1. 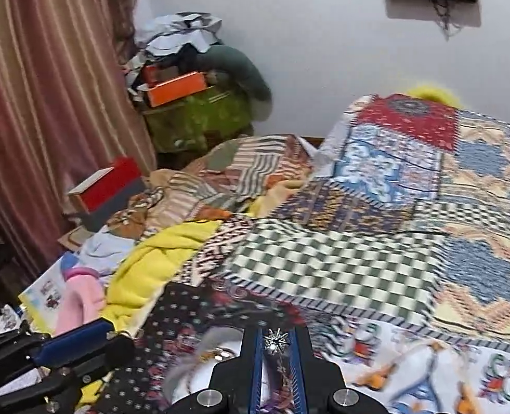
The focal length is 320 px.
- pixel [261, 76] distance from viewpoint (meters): 1.71
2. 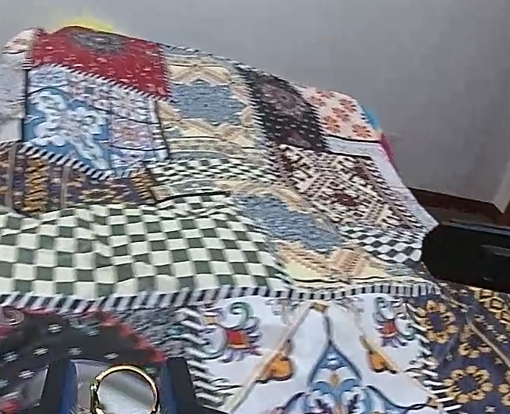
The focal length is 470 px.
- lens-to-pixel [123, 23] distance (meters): 1.43
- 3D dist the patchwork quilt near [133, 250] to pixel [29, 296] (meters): 0.09
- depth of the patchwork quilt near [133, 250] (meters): 0.36
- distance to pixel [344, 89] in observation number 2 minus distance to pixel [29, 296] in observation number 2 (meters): 1.50
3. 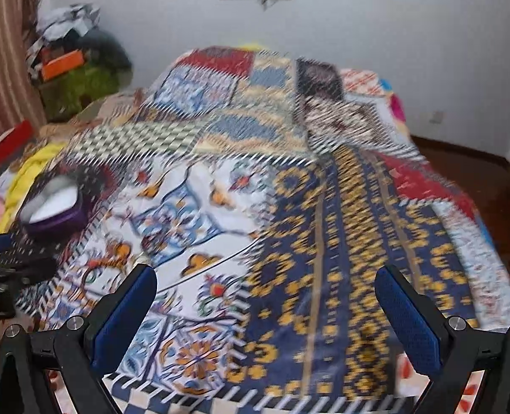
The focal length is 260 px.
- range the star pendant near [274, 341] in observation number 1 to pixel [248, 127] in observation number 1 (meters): 1.71
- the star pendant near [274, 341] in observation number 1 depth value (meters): 0.30
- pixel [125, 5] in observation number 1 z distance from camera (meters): 1.69
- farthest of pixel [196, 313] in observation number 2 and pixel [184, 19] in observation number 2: pixel [184, 19] in observation number 2
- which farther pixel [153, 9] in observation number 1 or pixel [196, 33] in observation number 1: pixel [153, 9] in observation number 1
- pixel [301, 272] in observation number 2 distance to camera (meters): 0.39
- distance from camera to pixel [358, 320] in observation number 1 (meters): 0.29
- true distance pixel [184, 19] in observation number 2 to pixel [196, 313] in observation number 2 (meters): 1.36
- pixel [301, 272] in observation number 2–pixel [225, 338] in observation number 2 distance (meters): 0.10
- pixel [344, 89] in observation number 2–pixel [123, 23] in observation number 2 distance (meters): 0.86
